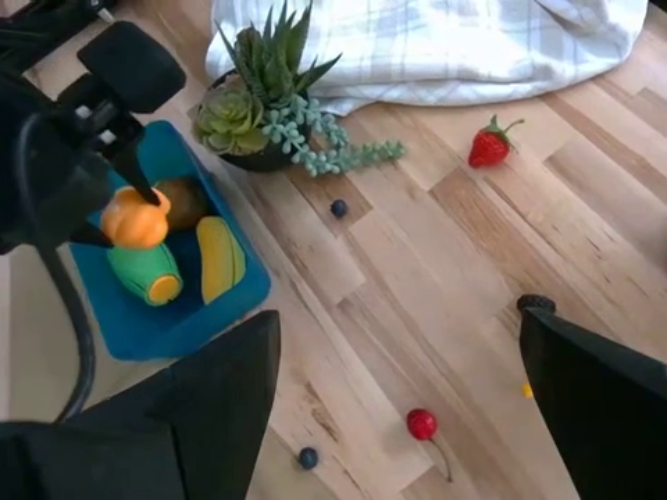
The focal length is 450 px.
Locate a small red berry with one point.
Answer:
(421,422)

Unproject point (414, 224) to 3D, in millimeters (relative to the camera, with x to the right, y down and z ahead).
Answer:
(71, -22, 387)

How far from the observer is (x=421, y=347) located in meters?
0.352

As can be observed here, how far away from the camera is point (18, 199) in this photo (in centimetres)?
22.8

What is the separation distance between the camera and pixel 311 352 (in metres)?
0.375

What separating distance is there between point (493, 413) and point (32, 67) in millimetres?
665

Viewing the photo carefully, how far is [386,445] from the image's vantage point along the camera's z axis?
0.336m

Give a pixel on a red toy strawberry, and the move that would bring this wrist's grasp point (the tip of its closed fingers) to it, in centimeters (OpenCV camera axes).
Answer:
(492,143), offset (11.4, -10.7, 25.6)

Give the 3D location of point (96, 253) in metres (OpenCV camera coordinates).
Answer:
(-0.208, 0.003, 0.410)

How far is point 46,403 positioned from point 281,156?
0.310 metres

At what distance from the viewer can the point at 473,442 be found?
32.1cm

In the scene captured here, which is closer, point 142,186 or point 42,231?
point 42,231

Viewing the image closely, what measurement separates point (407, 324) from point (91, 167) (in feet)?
0.800

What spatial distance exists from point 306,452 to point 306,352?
77mm

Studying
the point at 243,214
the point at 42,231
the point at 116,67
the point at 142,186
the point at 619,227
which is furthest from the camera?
the point at 243,214

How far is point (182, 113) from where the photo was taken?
500 millimetres

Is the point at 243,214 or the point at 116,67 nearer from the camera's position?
the point at 116,67

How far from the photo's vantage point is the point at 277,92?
0.371 metres

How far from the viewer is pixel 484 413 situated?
32.5 centimetres
